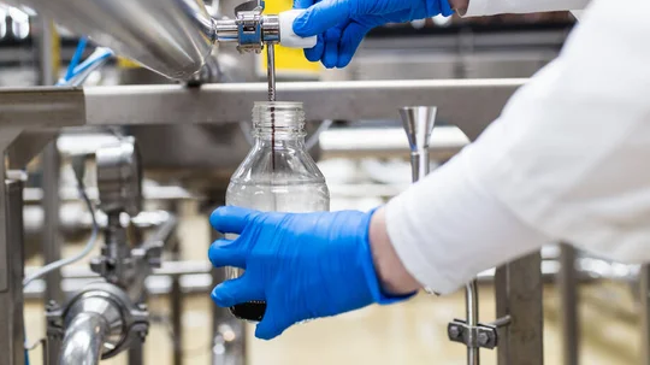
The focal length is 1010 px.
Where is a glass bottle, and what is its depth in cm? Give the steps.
Pixel: (277, 175)
Edges: (250, 319), (289, 102)
Span in pixels = sqrt((289 - 250)**2 + (319 - 102)**2) = 220 px
Real span ~ 18.9 cm
Depth = focal length * real span / span in pixels = 1010 * 18.9 / 220 = 86.8 cm
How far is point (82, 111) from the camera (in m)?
0.948
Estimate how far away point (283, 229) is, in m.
0.783
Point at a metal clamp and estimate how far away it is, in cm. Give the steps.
Pixel: (111, 311)
Edges: (46, 310), (148, 323)
Span in pixels = sqrt((148 - 46)**2 + (323 - 310)**2) = 103 px
Real span ~ 9.9 cm
Depth = focal length * real span / span in pixels = 1010 * 9.9 / 103 = 97.1 cm
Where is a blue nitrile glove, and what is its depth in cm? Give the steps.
Pixel: (295, 264)
Edges: (208, 254), (403, 298)
Span in pixels = sqrt((403 - 208)**2 + (298 - 254)**2) = 200 px
Real span ~ 15.4 cm
Depth = focal length * real span / span in pixels = 1010 * 15.4 / 200 = 77.8 cm
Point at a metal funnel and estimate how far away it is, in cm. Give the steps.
Pixel: (419, 136)
Edges: (418, 106), (419, 178)
Span in pixels = sqrt((419 - 418)**2 + (178 - 106)**2) = 72 px
Real span ~ 6.6 cm
Depth = focal length * real span / span in pixels = 1010 * 6.6 / 72 = 92.6 cm
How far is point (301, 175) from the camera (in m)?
0.872
